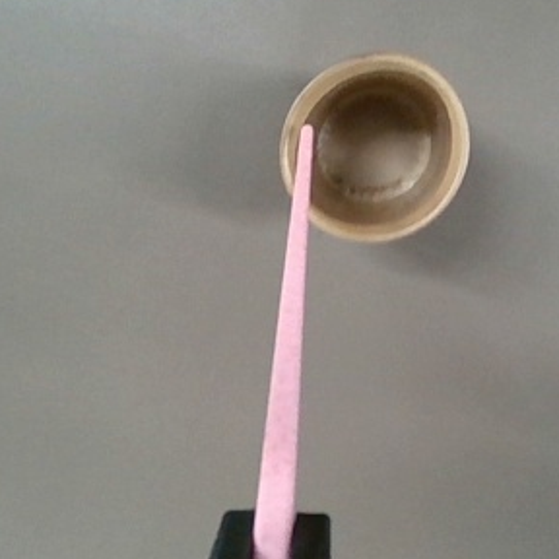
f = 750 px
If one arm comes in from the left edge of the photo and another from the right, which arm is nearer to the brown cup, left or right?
Right.
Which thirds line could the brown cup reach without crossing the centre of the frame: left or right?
Right.
